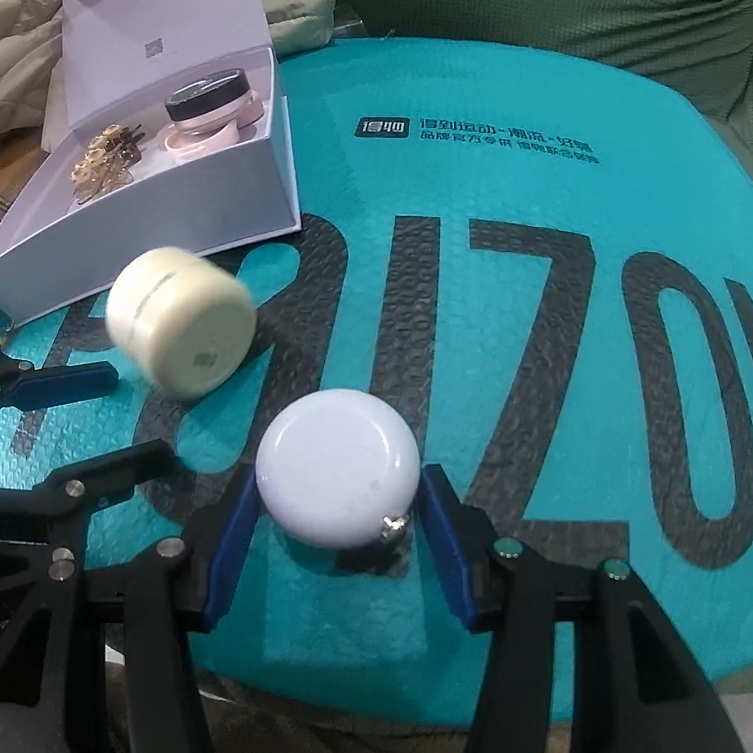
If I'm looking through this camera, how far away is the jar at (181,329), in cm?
I'd say 13.2 cm.
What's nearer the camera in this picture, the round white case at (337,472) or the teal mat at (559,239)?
The round white case is nearer.
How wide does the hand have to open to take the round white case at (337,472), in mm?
49 mm, roughly.
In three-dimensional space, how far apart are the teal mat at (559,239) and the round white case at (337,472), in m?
Around 0.172 m, point to point.
